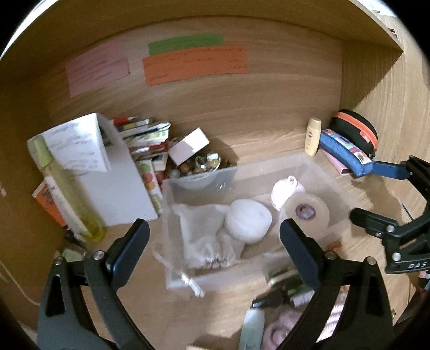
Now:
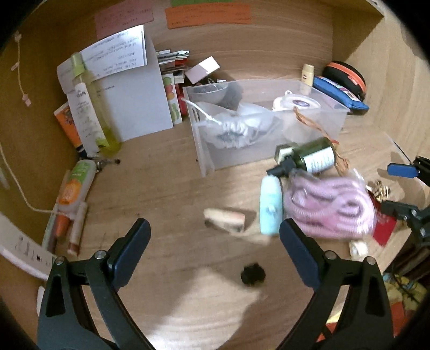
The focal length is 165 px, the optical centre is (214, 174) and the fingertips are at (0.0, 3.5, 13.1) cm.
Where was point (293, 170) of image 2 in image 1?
[279, 306]
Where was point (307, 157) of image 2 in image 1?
[296, 297]
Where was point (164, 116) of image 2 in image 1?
[146, 207]
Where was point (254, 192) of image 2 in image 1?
[238, 321]
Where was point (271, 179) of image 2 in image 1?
[255, 314]
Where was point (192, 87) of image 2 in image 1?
[174, 180]
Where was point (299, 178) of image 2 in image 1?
[283, 317]
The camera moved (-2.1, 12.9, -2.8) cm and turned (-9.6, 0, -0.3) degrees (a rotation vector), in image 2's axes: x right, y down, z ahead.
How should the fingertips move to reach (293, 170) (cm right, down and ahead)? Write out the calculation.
Match in image 1: (279, 306)
Lens distortion: too large to triangulate
Estimated depth ≈ 17.9 cm
Right of the camera ≈ 9.2 cm
Down from the camera ≈ -0.5 cm
Offset = (right, down, depth) − fingertips = (9.2, -0.5, 17.9) − (0.0, 3.5, 13.1) = (9.2, -4.0, 4.8) cm
Between the fingers? no
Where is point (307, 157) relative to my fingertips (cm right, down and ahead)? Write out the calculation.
Match in image 1: (296, 297)
Lens distortion: too large to triangulate
Estimated depth ≈ 17.1 cm
Right of the camera ≈ 10.9 cm
Down from the camera ≈ -2.0 cm
Offset = (right, down, depth) − fingertips = (10.9, -2.0, 17.1) − (0.0, 3.5, 13.1) = (10.9, -5.5, 4.0) cm
Between the fingers? no
